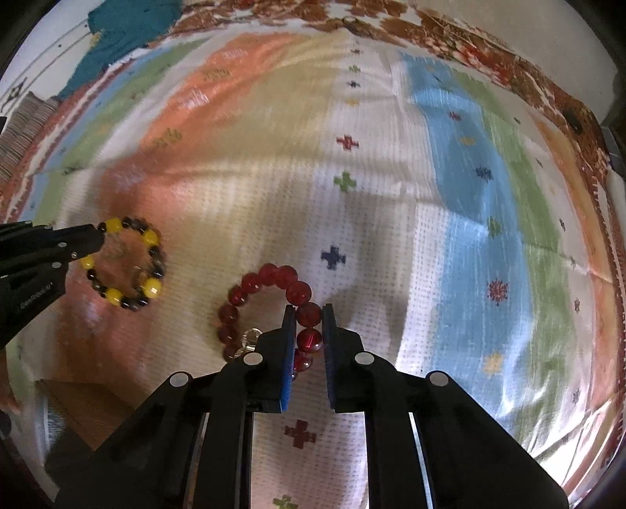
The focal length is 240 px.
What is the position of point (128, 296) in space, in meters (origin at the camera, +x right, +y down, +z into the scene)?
(-0.137, 0.030, 0.139)

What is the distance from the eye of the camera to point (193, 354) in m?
0.135

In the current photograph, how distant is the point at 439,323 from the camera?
0.476 ft

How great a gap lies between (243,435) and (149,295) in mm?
135

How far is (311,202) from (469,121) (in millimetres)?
262

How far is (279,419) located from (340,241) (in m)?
0.123

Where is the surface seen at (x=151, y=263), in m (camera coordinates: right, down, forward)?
(-0.124, 0.005, 0.155)

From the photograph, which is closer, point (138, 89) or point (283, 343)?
point (283, 343)

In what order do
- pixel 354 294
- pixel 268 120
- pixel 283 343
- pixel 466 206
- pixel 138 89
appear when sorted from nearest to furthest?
pixel 283 343, pixel 354 294, pixel 466 206, pixel 268 120, pixel 138 89

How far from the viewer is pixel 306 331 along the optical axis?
0.397ft

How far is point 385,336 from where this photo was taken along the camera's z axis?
0.140 meters

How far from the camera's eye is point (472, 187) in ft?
0.601

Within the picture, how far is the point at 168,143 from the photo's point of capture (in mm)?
198

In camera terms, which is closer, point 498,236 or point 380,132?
point 498,236

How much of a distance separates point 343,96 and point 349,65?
9.5cm

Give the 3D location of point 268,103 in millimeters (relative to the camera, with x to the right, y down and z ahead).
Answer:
(-47, -163, 216)

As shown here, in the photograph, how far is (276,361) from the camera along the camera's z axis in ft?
0.260

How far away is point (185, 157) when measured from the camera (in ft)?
0.605

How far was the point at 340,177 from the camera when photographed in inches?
6.63

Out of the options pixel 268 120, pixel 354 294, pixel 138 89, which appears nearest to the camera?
pixel 354 294

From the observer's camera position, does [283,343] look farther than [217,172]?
No

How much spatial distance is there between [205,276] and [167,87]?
30.1 cm
